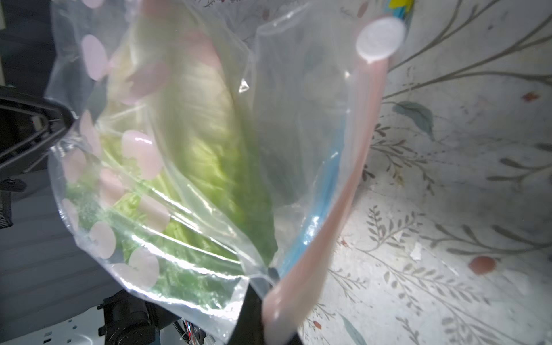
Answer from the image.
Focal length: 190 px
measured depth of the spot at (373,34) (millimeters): 126
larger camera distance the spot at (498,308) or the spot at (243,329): spot at (498,308)
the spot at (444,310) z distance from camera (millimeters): 109
